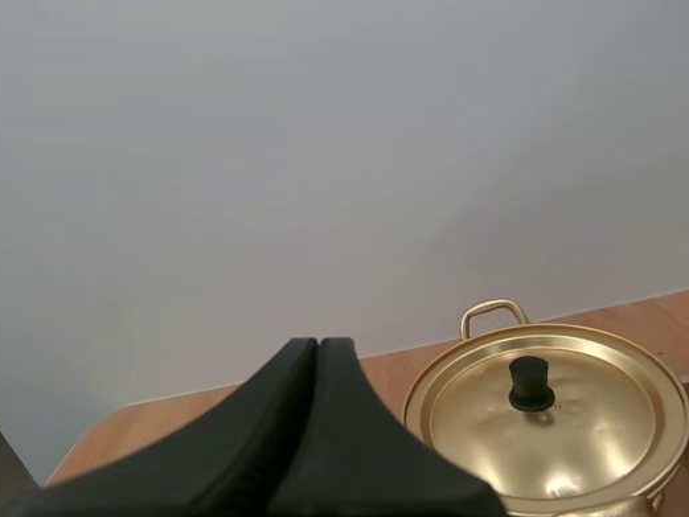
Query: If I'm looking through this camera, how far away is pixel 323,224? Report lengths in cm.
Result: 49.4 centimetres
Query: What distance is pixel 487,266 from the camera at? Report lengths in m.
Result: 0.505 metres
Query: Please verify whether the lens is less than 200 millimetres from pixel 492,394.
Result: no
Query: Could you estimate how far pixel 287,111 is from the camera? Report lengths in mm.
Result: 450 millimetres
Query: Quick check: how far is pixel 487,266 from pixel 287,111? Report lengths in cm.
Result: 24.1 centimetres
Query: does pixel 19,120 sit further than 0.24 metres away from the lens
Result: yes
